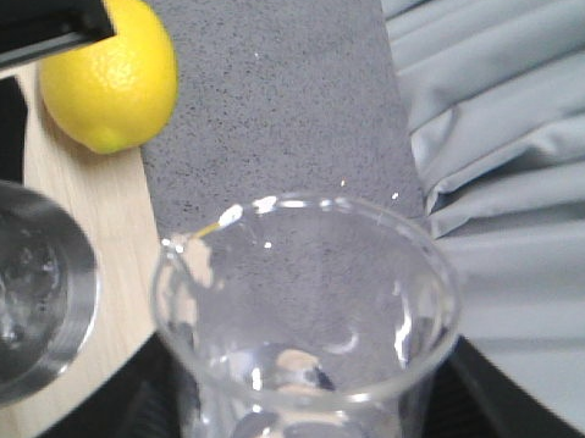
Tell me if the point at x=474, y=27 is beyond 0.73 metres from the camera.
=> No
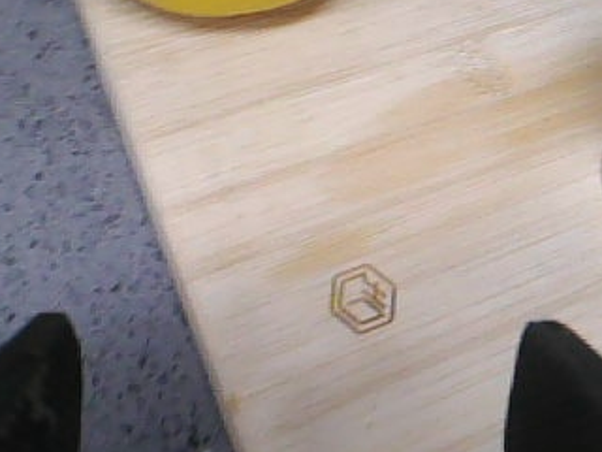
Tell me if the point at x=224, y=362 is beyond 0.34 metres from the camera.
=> No
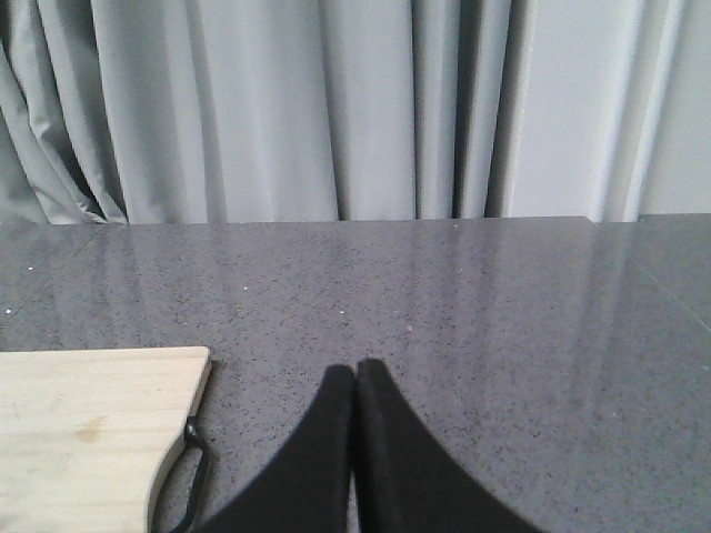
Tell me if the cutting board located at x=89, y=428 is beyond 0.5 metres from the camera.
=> No
